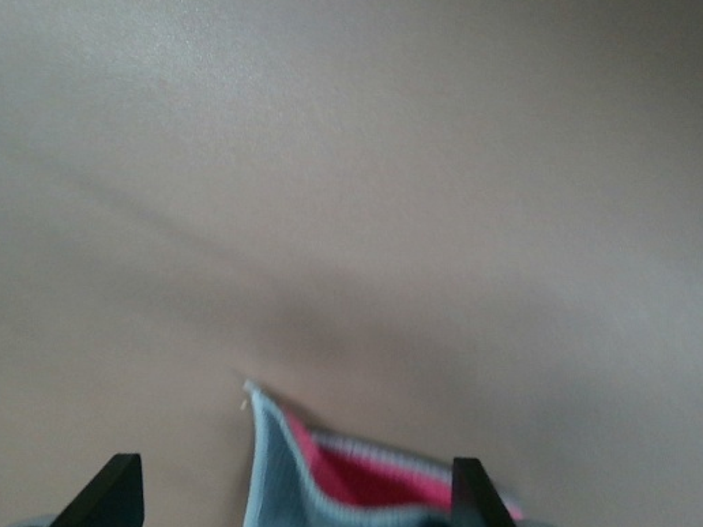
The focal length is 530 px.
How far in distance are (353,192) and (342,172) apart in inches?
0.40

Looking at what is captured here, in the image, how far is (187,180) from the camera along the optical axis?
0.760ft

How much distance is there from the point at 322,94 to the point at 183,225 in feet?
0.275

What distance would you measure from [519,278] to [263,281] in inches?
4.52

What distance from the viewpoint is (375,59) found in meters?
0.225

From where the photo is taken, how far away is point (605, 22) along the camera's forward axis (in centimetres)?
22.4

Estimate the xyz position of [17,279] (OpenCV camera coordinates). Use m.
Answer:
(-0.154, 0.008, 0.236)

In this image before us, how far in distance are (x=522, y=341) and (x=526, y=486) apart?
0.071 metres

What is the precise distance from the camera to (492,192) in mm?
233

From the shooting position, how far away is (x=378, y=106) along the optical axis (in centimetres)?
22.8

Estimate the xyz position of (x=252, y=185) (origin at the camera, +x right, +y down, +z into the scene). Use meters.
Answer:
(-0.044, -0.034, 0.232)

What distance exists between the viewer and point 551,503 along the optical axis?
9.82 inches

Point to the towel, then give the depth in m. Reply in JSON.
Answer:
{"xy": [348, 526], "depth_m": 0.230}

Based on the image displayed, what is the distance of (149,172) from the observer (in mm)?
231

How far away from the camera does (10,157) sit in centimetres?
22.9
